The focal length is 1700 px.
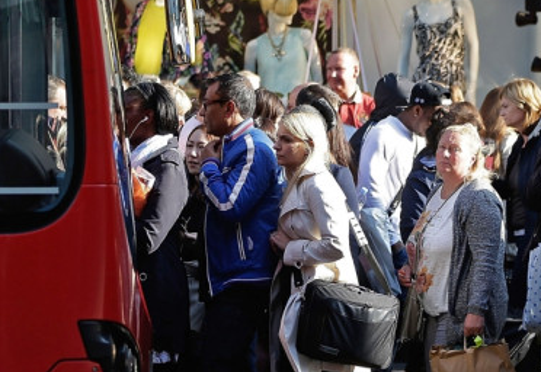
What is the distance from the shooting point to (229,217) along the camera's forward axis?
7.96m

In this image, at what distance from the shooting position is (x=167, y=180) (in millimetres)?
8047

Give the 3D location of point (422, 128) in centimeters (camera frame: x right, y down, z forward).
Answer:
(92, -35, 1034)

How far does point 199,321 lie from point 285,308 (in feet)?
2.78

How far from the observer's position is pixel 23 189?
5807 mm

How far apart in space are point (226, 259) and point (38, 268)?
2.31m

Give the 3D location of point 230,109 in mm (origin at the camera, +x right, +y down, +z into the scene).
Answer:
(-192, -366, 8183)

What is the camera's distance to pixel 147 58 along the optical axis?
14.2m

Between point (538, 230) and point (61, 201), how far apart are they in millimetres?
4146

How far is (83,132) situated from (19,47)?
36 centimetres

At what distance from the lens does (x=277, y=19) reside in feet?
52.7

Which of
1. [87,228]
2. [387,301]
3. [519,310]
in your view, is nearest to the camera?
[87,228]

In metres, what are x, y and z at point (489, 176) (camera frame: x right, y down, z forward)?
(1.14, -0.05, 8.89)

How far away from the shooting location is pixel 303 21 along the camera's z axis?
16.1 meters

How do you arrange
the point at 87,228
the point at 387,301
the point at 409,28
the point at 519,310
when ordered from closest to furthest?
1. the point at 87,228
2. the point at 387,301
3. the point at 519,310
4. the point at 409,28

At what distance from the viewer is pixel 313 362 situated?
7750mm

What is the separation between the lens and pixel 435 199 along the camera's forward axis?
8.62 m

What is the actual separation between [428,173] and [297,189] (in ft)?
6.81

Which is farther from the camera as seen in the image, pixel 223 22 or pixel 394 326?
pixel 223 22

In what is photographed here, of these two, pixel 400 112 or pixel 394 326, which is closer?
pixel 394 326

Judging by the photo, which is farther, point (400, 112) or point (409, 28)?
point (409, 28)

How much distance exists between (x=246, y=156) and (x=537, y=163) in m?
2.24

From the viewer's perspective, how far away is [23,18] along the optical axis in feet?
19.3
